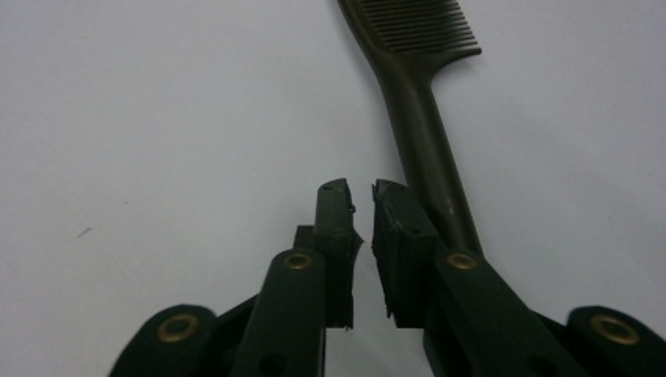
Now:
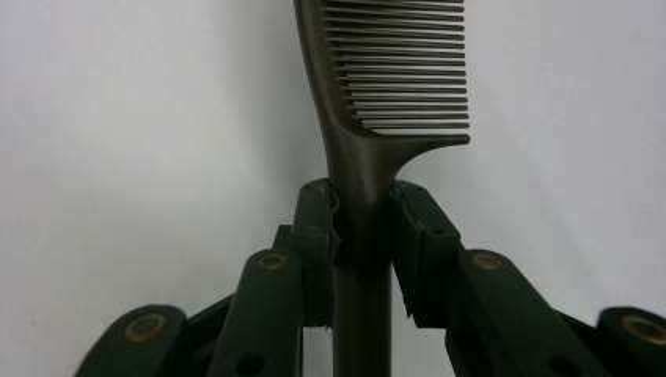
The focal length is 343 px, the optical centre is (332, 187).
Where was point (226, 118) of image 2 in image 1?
[300, 105]
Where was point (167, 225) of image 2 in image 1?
[258, 204]
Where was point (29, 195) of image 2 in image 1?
[149, 191]
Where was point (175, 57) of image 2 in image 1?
[253, 65]
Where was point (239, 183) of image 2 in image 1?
[318, 157]
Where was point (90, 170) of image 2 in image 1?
[193, 164]
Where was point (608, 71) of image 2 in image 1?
out of view
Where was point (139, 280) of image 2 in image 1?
[237, 258]
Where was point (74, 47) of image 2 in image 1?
[180, 74]
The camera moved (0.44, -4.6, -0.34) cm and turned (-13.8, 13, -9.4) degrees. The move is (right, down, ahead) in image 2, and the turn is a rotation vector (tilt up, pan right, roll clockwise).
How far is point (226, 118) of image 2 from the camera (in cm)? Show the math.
In image 1: (300, 105)
Lens distortion: small
Without the rotation = (300, 105) rotated by (13.8, -13, 9.4) degrees = (235, -8)
Disparity in y = -8 - 118 = -126 px
Pixels from centre = -8 - 187 = -195 px
Depth = (focal length · move down - pixels from centre · move ahead) / disparity = (343 · (-4.6) - (-195) · (-0.34)) / (-126) = (-1577.8 - 66.3) / (-126) = -1644.1 / (-126) = 13.0 cm
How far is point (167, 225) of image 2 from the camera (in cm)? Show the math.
In image 1: (258, 204)
Lens distortion: small
Without the rotation = (258, 204) rotated by (13.8, -13, 9.4) degrees = (173, 98)
Disparity in y = 98 - 225 = -127 px
Pixels from centre = 98 - 187 = -89 px
Depth = (focal length · move down - pixels from centre · move ahead) / disparity = (343 · (-4.6) - (-89) · (-0.34)) / (-127) = (-1577.8 - 30.26) / (-127) = -1608.06 / (-127) = 12.7 cm
